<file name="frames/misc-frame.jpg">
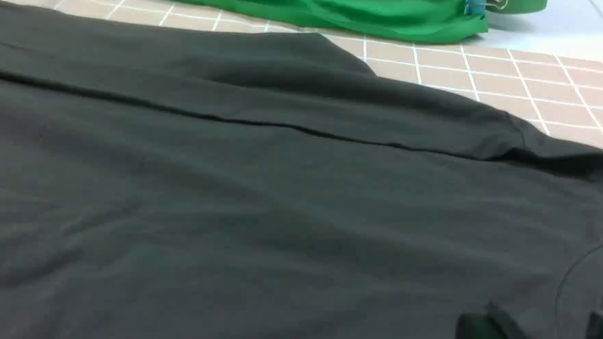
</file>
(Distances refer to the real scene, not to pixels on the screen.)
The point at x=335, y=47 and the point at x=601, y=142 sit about 23.8 cm from each other.
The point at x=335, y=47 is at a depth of 55.8 cm.
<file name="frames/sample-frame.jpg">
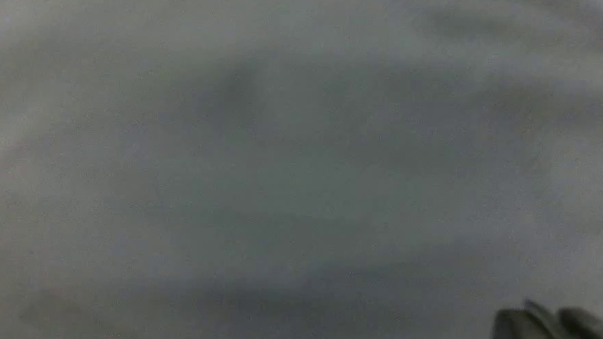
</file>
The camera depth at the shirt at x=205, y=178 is 22.5 cm.
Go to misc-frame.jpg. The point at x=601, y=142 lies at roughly 50.9 cm from the camera.
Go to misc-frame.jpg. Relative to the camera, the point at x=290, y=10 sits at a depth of 64.1 cm.
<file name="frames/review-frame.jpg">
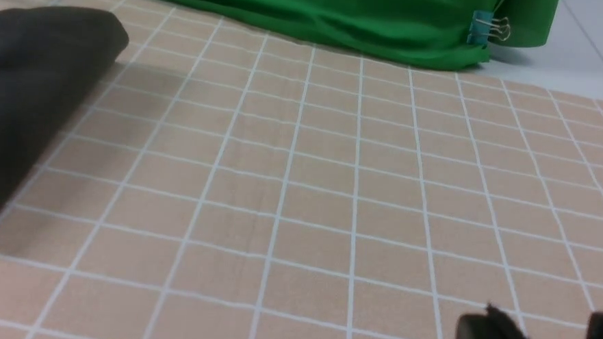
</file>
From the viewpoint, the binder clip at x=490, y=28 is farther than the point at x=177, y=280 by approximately 31.5 cm.
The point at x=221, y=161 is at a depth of 42.1 cm.
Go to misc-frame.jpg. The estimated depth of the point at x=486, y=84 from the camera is 59.6 cm.
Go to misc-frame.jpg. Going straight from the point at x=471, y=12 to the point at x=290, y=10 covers 18.9 cm.
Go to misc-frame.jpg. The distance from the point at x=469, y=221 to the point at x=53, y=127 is 28.0 cm.
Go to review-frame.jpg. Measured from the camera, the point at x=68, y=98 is 40.8 cm away.
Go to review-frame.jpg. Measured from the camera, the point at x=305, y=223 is 38.1 cm away.
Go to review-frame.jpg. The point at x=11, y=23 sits 42.5 cm from the camera.
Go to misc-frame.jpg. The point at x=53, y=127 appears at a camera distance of 42.1 cm.
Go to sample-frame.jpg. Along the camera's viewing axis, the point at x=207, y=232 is 23.0 cm out.
